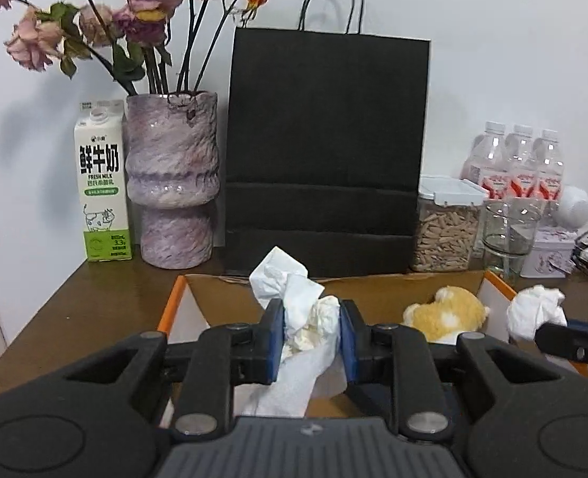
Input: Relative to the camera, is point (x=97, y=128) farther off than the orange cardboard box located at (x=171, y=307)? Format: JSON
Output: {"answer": true}
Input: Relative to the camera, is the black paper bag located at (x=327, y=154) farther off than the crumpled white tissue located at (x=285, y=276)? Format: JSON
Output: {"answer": true}
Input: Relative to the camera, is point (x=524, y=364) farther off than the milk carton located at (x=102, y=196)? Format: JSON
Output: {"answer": false}
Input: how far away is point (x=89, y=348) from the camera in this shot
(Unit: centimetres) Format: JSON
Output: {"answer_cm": 36.5}
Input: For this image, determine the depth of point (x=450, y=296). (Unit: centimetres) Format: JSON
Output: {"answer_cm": 37.4}
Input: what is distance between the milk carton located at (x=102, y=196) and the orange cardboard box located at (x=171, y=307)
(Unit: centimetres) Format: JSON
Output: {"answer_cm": 28.8}
